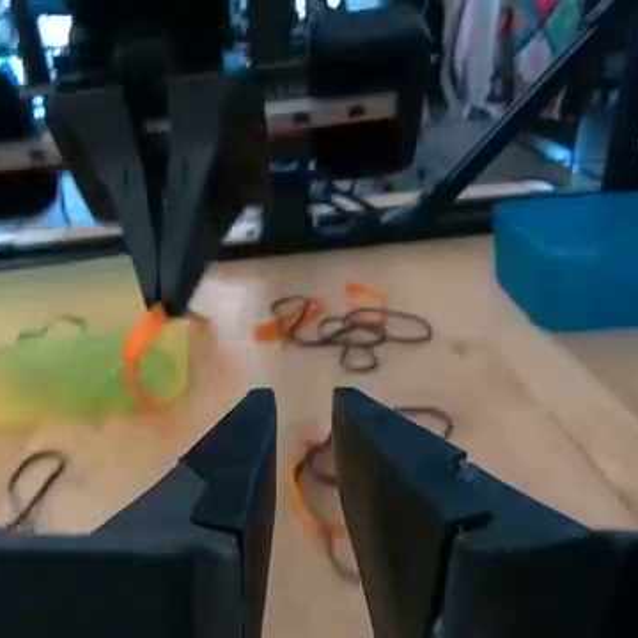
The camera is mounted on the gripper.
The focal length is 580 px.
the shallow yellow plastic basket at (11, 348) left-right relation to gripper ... left
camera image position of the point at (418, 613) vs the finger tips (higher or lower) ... lower
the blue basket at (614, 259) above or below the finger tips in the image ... above
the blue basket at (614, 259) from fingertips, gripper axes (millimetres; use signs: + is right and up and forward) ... [+241, -37, +293]
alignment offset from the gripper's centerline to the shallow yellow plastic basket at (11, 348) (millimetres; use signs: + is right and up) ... [-162, -82]
